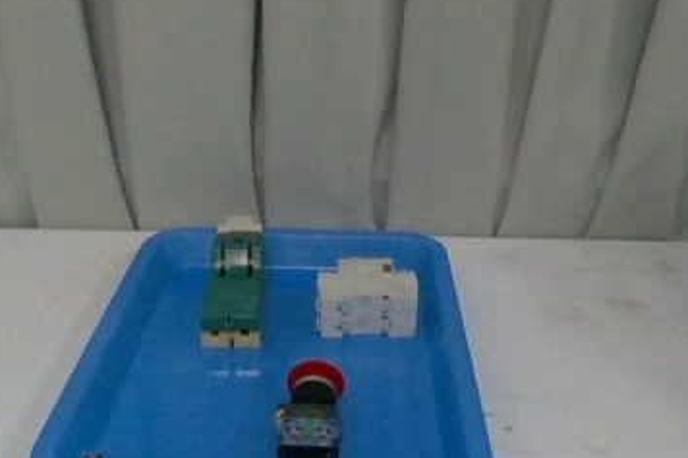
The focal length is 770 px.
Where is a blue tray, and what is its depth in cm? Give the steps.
Pixel: (176, 412)
Edge pixels: (79, 360), (471, 373)
Size in the image = sqrt((471 - 79)^2 + (373 - 360)^2) = 392 px
Real size: about 26.0 cm
Distance from the camera = focal length * real size / size in the image = 770 * 26.0 / 392 = 51.1 cm
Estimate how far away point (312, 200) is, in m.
0.717
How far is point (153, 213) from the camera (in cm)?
72.5
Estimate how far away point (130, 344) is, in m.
0.563
